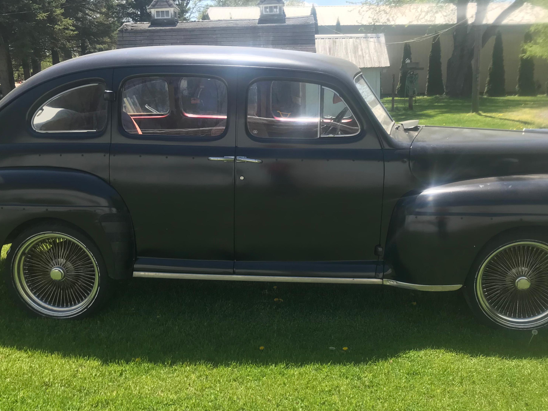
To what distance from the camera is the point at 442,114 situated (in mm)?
19553

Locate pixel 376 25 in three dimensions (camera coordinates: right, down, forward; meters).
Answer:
(6.01, -10.49, 30.99)

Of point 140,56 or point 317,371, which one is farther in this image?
point 140,56

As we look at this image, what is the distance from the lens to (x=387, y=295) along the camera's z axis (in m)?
4.53

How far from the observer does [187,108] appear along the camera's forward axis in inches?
175

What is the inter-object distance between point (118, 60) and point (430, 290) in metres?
2.89

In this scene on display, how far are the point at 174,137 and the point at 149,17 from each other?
38.0 m

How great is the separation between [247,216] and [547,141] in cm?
239

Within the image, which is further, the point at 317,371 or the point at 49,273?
the point at 49,273

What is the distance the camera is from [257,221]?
3.96m

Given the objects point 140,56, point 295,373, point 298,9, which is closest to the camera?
point 295,373

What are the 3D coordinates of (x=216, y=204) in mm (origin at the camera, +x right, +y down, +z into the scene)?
(-419, -4, 3953)

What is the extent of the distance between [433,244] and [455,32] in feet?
92.4

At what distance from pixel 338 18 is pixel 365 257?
3229cm

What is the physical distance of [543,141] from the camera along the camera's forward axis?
13.4ft

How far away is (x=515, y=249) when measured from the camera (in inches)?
151

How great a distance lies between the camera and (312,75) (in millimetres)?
3951

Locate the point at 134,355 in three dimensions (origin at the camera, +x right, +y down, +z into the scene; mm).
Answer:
(-959, 1030, 3711)

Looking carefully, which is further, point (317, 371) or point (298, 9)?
point (298, 9)

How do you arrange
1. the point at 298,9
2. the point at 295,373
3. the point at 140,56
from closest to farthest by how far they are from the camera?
the point at 295,373 → the point at 140,56 → the point at 298,9

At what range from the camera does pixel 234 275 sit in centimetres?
404

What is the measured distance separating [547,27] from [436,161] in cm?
2833

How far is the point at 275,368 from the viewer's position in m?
3.49
